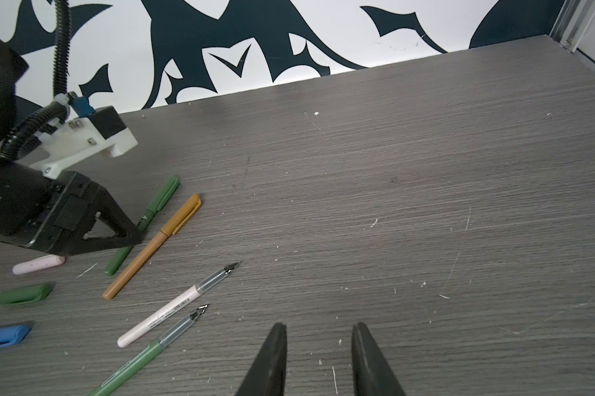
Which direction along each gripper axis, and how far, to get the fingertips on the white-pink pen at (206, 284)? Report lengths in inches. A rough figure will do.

4 in to the left, 4 in down and 5 in forward

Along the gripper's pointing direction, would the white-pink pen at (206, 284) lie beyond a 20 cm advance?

no

